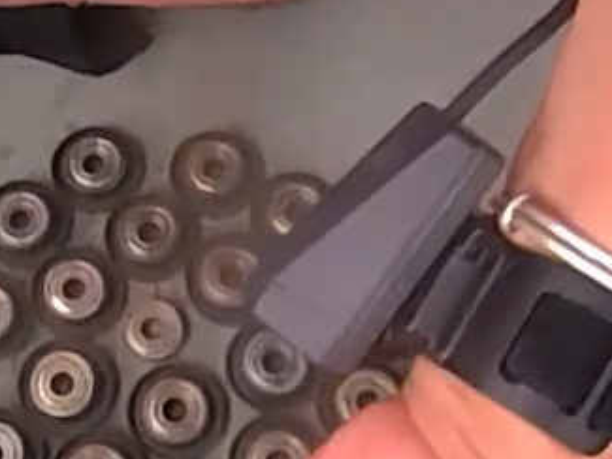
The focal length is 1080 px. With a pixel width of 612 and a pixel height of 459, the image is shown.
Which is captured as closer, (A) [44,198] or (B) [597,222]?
(B) [597,222]

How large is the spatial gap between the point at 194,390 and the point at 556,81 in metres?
0.163

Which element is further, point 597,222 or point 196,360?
point 196,360

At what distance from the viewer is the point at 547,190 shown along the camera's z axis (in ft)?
0.894

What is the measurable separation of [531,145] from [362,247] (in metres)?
0.050

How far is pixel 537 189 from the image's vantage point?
0.275 meters

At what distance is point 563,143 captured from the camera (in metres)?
0.272

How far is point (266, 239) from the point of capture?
0.399m

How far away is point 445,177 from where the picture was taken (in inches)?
10.55

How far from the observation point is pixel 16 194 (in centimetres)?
38.8

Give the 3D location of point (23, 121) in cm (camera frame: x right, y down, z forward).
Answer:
(-10.9, -4.2, 40.7)

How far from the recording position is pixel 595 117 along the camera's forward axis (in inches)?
10.51

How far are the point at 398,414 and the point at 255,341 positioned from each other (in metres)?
0.104

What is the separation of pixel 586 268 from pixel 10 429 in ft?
0.655

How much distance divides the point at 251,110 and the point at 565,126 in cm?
17.2

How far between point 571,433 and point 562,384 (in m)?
0.012

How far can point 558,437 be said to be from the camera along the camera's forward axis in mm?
262

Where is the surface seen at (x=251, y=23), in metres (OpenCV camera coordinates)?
(-0.022, -0.083, 0.435)

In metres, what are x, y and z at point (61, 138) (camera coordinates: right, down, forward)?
(-0.094, -0.035, 0.407)

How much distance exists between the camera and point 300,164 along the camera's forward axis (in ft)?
1.364
